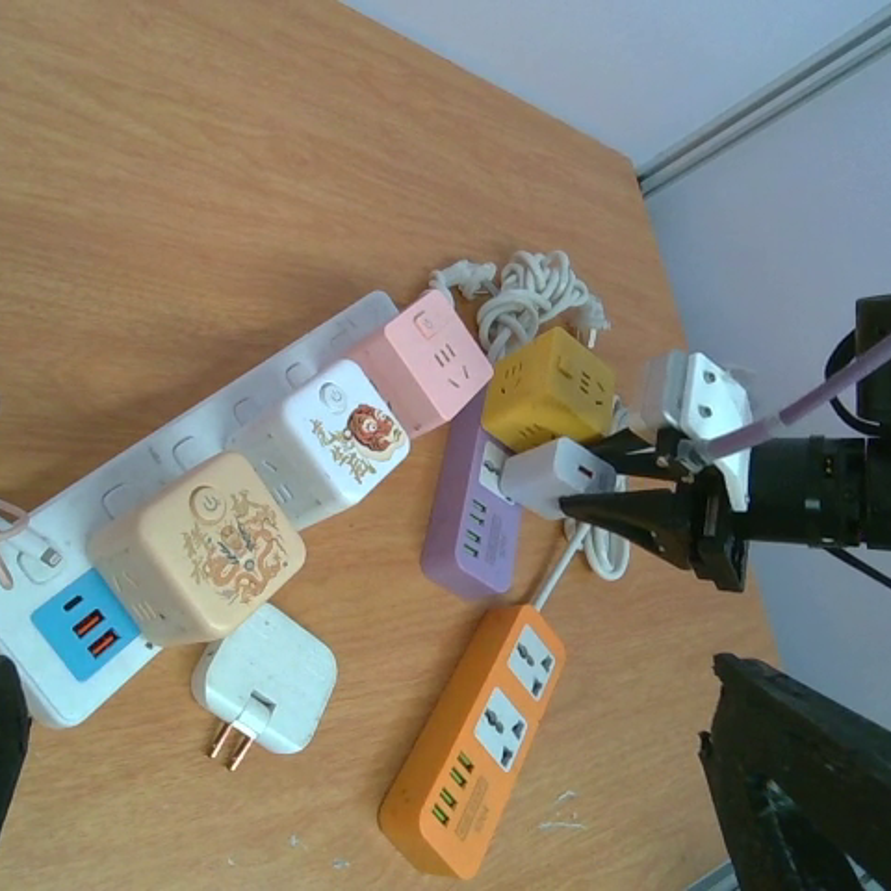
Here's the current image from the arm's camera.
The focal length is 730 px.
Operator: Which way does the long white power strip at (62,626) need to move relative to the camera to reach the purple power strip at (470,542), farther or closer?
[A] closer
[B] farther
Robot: [B] farther
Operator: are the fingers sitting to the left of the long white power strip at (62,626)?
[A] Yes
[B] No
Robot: [B] No
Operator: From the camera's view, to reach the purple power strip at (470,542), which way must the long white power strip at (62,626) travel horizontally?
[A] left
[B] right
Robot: [B] right
